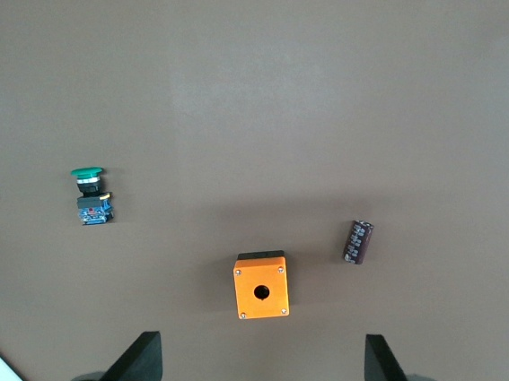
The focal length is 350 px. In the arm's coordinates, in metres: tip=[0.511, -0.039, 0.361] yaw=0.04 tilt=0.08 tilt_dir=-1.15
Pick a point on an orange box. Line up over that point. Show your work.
Orange box: at (261, 287)
Going straight down, the gripper lands at: (272, 209)
Error right in the picture ≈ -0.017 m
Error up in the picture ≈ -0.105 m
Picture right, in the arm's axes = (cos(yaw), sin(yaw)) = (cos(0.04), sin(0.04)) = (0.999, 0.040)
Picture up, in the arm's axes = (-sin(yaw), cos(yaw)) = (-0.040, 0.999)
Move = error right × picture right + error up × picture up = -0.017 × (0.999, 0.040) + (-0.105) × (-0.040, 0.999) = (-0.013, -0.106) m
New position = tip + move = (0.511, -0.039) + (-0.013, -0.106) = (0.498, -0.145) m
Distance to move = √((-0.013)² + (-0.106)²) = 0.107 m
Lined up to begin with (within 0.02 m)? 0.107 ≥ 0.02, so no
